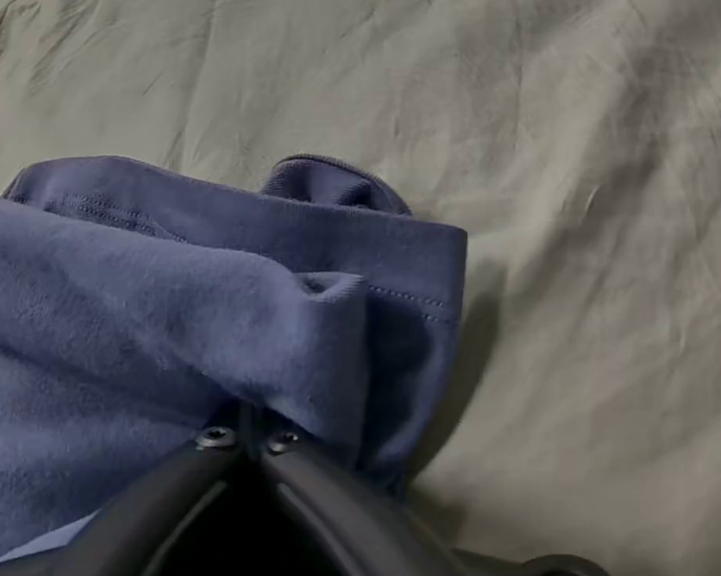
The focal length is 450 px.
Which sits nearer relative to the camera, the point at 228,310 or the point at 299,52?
the point at 228,310

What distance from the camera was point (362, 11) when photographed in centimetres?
14.7

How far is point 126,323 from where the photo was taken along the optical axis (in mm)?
92

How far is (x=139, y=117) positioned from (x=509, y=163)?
0.136m

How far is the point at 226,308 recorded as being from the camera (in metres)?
0.091

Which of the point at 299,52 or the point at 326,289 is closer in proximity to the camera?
the point at 326,289

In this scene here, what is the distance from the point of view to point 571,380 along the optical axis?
10.0 centimetres

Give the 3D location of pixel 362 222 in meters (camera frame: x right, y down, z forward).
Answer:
(0.001, -0.015, 0.104)

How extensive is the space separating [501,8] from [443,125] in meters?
0.058

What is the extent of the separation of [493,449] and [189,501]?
66 millimetres

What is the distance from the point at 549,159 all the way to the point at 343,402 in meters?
0.085

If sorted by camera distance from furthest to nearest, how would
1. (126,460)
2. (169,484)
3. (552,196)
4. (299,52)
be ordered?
(299,52)
(552,196)
(126,460)
(169,484)

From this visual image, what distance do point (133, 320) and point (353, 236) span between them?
0.055 metres

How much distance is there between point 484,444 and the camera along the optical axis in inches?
3.90

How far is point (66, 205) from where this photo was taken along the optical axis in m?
0.108

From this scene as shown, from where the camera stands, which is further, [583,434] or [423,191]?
[423,191]

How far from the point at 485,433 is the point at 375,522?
4.0cm

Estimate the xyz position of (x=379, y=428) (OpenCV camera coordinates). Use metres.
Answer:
(0.005, 0.032, 0.101)

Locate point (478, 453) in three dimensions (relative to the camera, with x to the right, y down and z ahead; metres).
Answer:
(0.028, 0.038, 0.099)

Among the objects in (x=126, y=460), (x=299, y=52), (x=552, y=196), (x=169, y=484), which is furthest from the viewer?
(x=299, y=52)

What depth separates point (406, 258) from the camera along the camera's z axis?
0.340ft

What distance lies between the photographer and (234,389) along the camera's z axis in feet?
0.310

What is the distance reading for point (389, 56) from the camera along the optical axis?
13.8 centimetres
